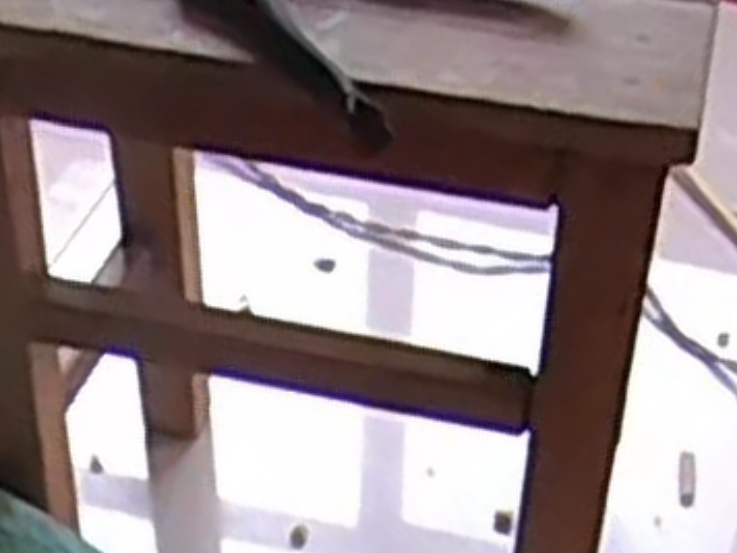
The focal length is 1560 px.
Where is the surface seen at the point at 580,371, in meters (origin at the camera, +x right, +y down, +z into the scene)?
(0.094, 0.042, 0.687)

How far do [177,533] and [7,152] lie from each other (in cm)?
46.3

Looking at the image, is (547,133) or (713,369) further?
(713,369)

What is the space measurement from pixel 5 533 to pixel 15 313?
11.3 centimetres

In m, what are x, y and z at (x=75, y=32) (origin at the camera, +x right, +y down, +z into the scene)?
(-0.117, -0.097, 0.624)

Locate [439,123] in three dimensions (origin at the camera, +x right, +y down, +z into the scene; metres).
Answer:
(0.029, -0.061, 0.620)

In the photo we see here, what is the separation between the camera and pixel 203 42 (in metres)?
0.620

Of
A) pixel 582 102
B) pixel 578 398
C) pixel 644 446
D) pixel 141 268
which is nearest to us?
pixel 582 102

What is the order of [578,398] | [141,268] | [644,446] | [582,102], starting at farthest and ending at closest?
[644,446] → [141,268] → [578,398] → [582,102]

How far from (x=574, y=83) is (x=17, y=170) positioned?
10.67 inches

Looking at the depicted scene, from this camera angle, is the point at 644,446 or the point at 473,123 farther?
the point at 644,446

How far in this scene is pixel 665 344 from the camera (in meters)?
1.160

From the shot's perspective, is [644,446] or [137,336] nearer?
[137,336]

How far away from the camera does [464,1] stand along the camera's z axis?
25.87 inches

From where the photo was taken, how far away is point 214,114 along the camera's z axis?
65.7cm

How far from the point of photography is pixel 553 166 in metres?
0.618

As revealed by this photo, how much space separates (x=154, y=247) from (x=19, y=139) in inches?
10.08

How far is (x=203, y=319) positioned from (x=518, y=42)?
0.215 meters

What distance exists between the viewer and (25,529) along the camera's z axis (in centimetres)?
78.6

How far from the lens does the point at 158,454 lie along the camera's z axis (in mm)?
1090

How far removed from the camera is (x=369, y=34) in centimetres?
62.7

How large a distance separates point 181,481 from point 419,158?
1.712ft

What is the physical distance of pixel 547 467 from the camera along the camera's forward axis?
721 mm
